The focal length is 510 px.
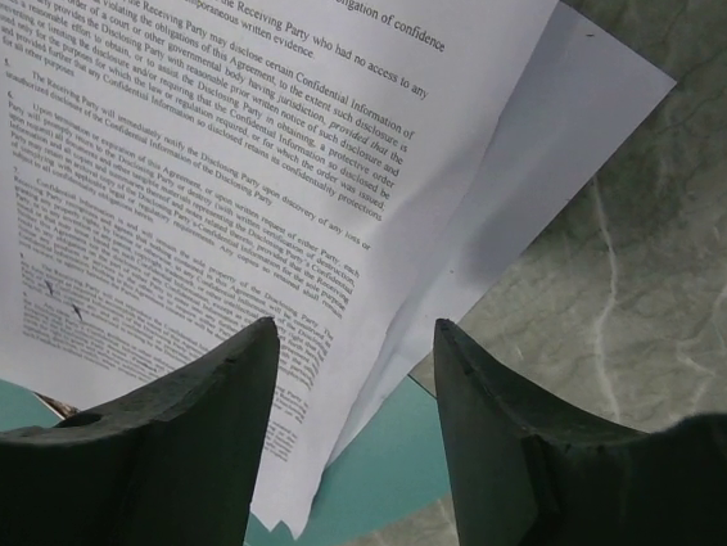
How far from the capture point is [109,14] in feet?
0.558

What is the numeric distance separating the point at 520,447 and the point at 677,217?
10.7 centimetres

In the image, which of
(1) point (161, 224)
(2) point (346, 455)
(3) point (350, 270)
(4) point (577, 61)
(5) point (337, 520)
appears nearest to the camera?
(4) point (577, 61)

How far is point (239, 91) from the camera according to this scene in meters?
0.167

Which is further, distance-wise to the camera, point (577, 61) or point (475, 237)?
point (475, 237)

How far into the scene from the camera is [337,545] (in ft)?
1.001

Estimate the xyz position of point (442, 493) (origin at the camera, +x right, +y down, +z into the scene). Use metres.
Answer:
(0.038, 0.105, 0.239)

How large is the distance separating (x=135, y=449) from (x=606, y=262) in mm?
136

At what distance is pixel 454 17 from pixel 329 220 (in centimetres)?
7.7

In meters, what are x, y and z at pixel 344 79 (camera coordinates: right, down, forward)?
(-0.006, -0.058, 0.150)

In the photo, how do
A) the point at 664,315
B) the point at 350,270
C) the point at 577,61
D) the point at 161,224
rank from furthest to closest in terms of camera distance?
the point at 161,224
the point at 350,270
the point at 664,315
the point at 577,61

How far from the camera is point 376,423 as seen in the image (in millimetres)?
228

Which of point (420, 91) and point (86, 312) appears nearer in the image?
point (420, 91)

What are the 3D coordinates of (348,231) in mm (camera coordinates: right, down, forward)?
(-5, -15, 179)

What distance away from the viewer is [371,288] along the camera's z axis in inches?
7.39

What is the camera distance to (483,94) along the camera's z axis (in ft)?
0.452

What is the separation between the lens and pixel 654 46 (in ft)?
0.386

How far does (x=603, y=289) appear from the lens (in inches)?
6.09

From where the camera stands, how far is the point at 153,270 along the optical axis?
0.760ft

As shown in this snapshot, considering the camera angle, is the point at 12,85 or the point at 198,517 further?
the point at 12,85

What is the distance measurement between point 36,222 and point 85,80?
90 millimetres

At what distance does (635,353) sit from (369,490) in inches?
6.06
